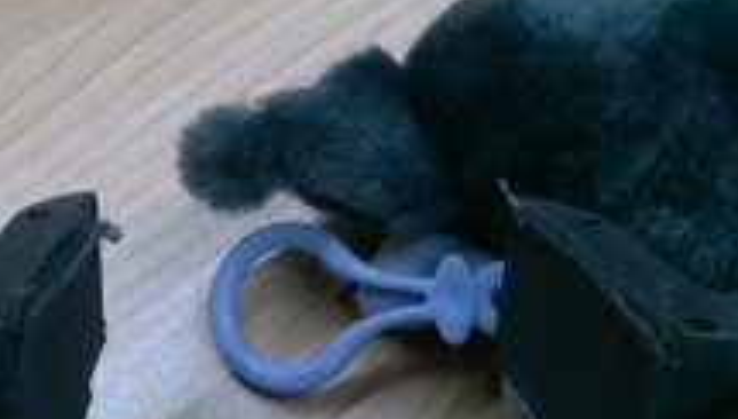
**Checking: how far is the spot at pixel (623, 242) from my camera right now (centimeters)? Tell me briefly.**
In camera coordinates, the spot at pixel (623, 242) has a depth of 9.4 centimeters.

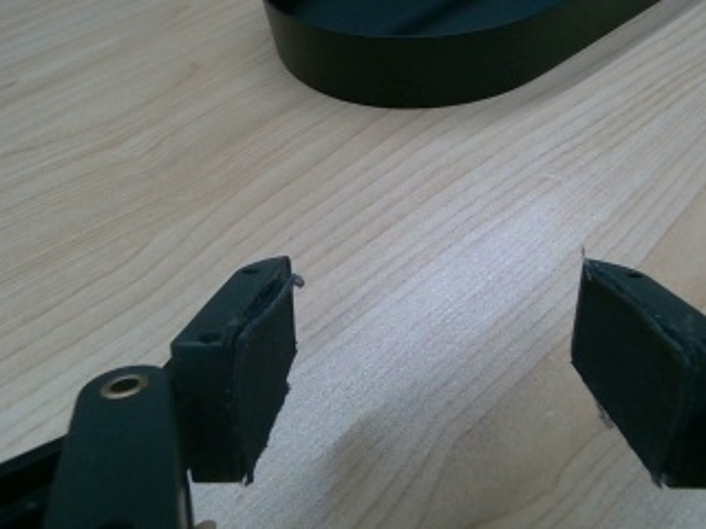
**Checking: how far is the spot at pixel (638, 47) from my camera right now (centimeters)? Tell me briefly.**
In camera coordinates, the spot at pixel (638, 47) has a depth of 20.1 centimeters.

